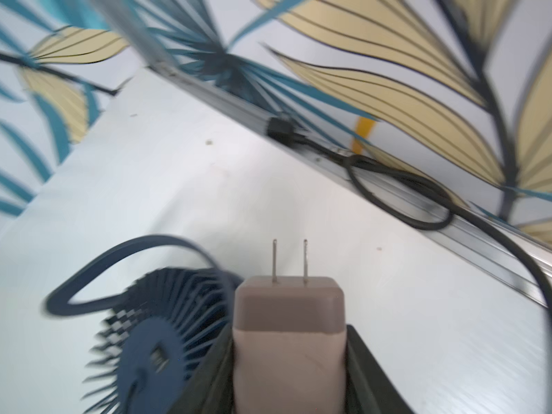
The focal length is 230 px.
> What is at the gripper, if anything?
A pinkish plug with two metal pins
> distance from camera to point <426, 184>?
21.4 cm
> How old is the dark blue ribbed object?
Can't tell from the photo
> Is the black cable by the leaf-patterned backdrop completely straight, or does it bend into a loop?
It bends into a loop
